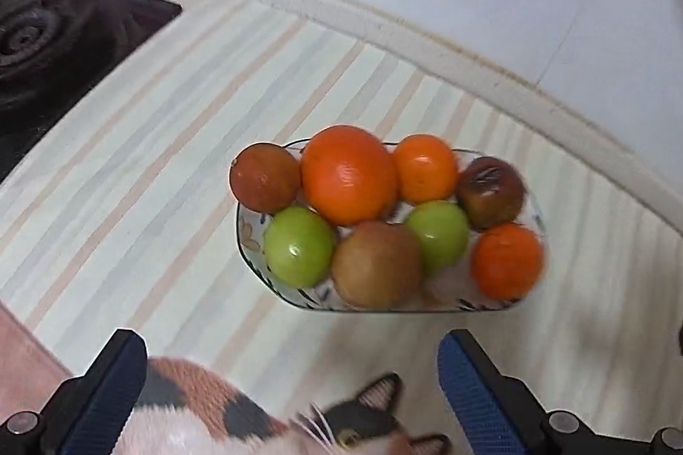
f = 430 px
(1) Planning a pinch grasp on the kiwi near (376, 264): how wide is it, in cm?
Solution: Just about 6.7 centimetres.
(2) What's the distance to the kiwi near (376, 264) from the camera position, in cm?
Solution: Its depth is about 28.9 centimetres.
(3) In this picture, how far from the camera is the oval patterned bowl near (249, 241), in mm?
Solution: The camera is 344 millimetres from the oval patterned bowl near (249, 241).
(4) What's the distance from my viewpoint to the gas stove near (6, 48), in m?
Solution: Maybe 0.460 metres.
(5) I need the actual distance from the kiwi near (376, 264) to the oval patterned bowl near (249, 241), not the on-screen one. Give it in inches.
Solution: Somewhere around 4.2 inches.
